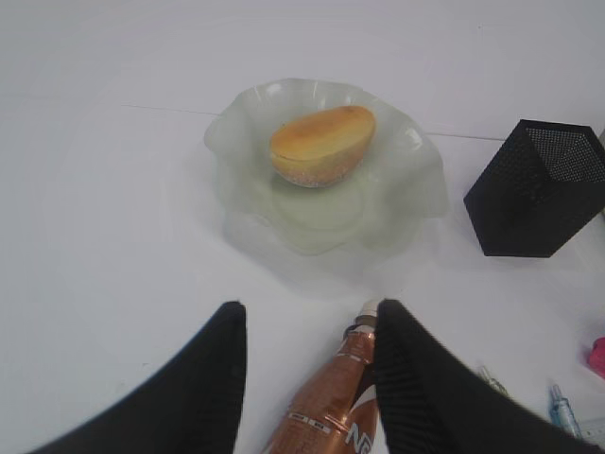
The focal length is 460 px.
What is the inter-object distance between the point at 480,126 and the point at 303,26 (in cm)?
27.2

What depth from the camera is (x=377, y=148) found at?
1.544ft

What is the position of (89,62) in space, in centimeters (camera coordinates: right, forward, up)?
(-23.3, 51.2, 16.2)

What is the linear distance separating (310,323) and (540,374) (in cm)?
18.8

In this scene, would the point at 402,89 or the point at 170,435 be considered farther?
the point at 402,89

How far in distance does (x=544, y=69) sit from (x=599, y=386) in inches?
18.93

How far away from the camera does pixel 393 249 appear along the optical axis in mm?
373

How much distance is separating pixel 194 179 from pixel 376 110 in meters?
0.193

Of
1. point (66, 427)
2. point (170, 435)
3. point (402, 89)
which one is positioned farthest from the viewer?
point (402, 89)

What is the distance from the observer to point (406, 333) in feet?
0.322

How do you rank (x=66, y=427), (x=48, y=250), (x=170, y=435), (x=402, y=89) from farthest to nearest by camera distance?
(x=402, y=89), (x=48, y=250), (x=66, y=427), (x=170, y=435)

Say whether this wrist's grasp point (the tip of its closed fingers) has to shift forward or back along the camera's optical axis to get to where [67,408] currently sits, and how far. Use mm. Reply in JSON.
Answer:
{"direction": "forward", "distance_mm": 178}

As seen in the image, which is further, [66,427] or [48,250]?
[48,250]

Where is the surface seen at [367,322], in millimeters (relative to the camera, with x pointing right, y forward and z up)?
(45, 327, -78)

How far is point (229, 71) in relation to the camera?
0.549 m

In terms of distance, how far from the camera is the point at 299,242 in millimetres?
407

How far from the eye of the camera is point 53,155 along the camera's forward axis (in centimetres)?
42.4

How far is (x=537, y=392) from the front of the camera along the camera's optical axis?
14.29 inches

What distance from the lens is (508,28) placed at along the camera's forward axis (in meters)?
0.748

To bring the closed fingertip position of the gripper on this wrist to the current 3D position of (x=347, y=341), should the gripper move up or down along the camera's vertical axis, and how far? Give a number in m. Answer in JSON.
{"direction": "down", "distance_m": 0.058}

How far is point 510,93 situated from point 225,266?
47.0 cm

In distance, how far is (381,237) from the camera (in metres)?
0.406

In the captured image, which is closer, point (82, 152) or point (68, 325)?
point (68, 325)

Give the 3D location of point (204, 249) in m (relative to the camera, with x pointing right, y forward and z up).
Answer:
(-0.083, 0.391, -0.032)

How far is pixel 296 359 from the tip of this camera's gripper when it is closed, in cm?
23.8

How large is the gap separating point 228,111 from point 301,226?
0.402 feet

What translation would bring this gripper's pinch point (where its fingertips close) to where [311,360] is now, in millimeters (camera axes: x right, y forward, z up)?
(4, 226, -79)
